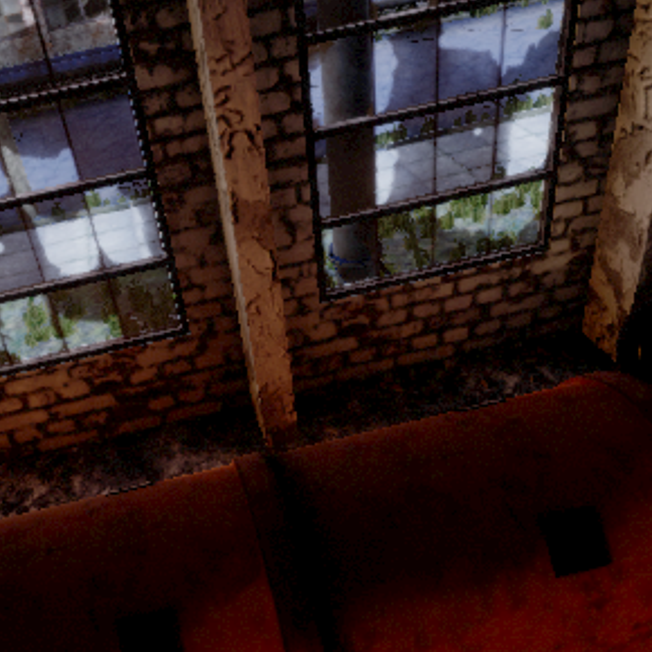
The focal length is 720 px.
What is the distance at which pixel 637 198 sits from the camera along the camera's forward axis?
8.72 metres

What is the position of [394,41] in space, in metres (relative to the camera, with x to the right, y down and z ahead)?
(2.00, -9.19, 24.13)

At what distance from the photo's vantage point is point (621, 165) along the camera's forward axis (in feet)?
28.9

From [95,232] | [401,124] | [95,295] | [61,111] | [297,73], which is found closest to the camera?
[297,73]

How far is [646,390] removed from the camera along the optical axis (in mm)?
6071

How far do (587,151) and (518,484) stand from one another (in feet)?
15.9

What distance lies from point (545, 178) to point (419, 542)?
5.22 meters

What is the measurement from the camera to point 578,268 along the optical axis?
9.77 m

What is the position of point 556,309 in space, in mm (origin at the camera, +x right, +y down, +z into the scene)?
(2865, -218, 10041)

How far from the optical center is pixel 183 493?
5.45m

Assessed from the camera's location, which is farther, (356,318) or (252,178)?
(356,318)

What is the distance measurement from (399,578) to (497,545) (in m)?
0.73

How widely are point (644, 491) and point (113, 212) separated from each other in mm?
12847

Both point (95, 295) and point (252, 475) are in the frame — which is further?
point (95, 295)

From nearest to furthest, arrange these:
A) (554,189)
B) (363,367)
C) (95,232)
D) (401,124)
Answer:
(554,189) → (363,367) → (95,232) → (401,124)

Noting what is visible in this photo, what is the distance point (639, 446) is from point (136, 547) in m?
3.71

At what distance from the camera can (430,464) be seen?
5.56 m

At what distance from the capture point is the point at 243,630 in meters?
4.84

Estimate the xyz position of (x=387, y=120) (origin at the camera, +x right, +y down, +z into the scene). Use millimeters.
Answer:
(585, -2171, 7860)

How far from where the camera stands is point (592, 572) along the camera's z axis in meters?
5.35

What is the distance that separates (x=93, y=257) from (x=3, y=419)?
20.6 ft

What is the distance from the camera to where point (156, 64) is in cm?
673

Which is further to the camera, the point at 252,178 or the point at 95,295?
the point at 95,295
